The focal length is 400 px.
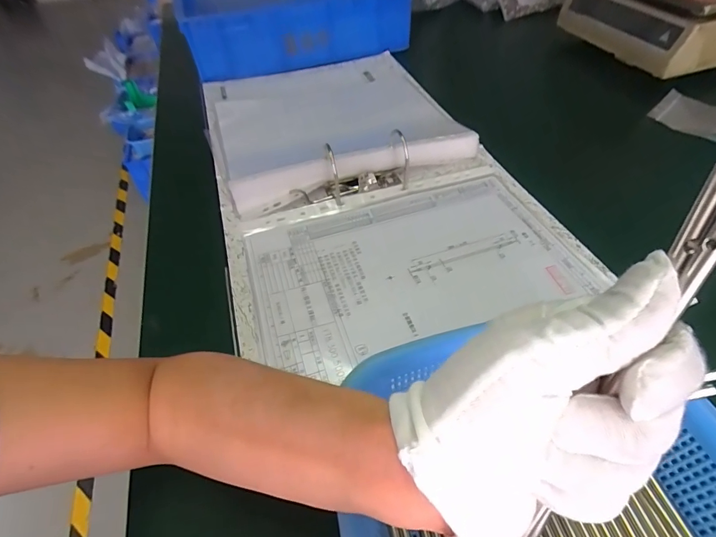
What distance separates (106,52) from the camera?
1710 mm

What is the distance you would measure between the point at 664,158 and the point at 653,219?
0.09m

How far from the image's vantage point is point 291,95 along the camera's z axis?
0.62m

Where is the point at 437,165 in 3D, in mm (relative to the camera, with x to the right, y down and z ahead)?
(98, -129, 495)

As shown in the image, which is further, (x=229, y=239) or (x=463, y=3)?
(x=463, y=3)

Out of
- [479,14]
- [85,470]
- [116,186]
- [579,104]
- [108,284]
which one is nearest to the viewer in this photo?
[85,470]

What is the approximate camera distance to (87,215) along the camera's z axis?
1543 millimetres

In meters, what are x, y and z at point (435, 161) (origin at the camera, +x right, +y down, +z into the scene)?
(0.096, -0.132, 0.492)

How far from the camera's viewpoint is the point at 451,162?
50.0cm

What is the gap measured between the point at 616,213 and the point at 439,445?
58.1cm

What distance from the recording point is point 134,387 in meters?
0.24

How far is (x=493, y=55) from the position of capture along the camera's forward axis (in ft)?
2.94

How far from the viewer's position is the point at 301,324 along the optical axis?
1.132 feet

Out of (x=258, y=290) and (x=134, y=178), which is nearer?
(x=258, y=290)

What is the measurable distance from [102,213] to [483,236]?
1562mm

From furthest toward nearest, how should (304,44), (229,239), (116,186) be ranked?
1. (116,186)
2. (304,44)
3. (229,239)

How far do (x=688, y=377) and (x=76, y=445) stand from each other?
10.43 inches

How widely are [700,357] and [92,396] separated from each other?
275mm

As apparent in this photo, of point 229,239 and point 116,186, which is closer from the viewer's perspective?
point 229,239

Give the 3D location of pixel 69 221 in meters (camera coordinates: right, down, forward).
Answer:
(-1.119, -0.184, 1.547)

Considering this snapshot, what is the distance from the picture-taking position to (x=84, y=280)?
133.2 cm

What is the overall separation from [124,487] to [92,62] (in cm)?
168.9

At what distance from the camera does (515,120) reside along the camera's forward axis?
103.9 centimetres
